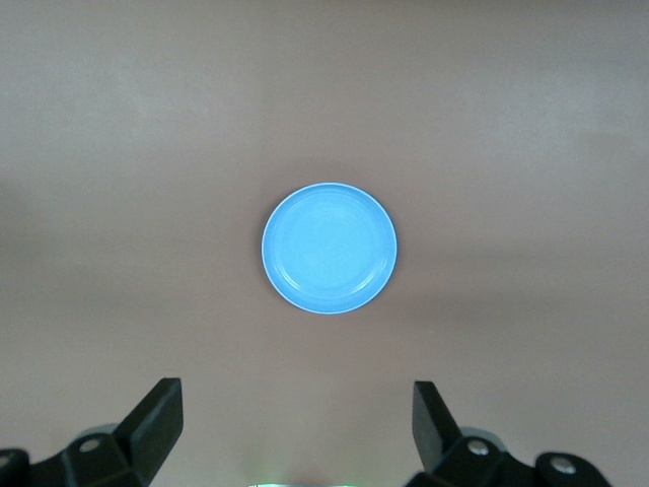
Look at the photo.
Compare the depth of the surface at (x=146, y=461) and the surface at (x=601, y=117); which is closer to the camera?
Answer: The surface at (x=146, y=461)
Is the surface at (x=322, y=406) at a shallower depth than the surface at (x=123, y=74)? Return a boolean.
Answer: False
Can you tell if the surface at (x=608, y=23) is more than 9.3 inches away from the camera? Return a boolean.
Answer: True
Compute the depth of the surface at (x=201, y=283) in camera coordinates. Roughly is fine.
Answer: 24 inches
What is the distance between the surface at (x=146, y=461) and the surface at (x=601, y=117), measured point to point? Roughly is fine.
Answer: 27 inches
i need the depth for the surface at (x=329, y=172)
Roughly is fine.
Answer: 23 inches
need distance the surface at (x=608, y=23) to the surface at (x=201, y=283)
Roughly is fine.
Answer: 28 inches
